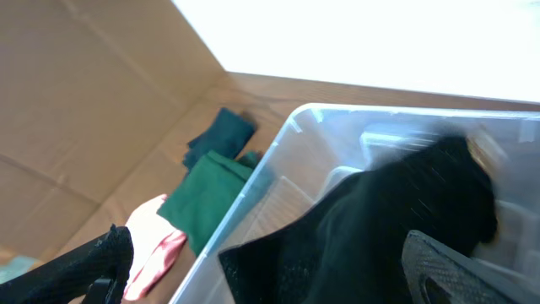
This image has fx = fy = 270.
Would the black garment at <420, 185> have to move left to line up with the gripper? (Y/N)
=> Y
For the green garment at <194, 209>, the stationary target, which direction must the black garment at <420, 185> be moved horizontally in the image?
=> left
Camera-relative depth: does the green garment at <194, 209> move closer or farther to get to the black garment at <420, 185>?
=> closer
